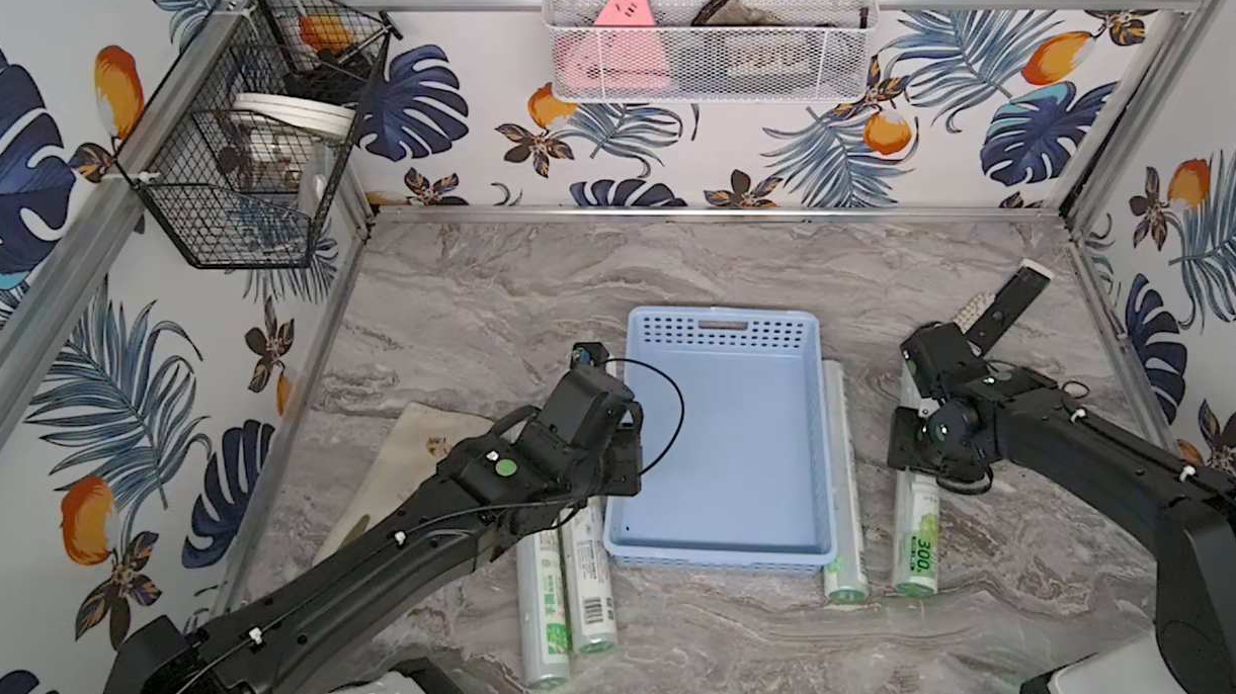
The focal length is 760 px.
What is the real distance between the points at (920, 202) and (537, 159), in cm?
64.5
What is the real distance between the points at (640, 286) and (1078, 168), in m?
0.737
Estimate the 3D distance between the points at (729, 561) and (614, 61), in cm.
59.0
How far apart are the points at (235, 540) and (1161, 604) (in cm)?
98.4
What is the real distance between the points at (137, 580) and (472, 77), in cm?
73.0
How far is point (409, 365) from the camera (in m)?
1.057
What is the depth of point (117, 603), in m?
0.740
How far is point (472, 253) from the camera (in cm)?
118.2
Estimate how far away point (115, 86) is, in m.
0.728
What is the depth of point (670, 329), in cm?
102.8
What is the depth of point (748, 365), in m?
1.051
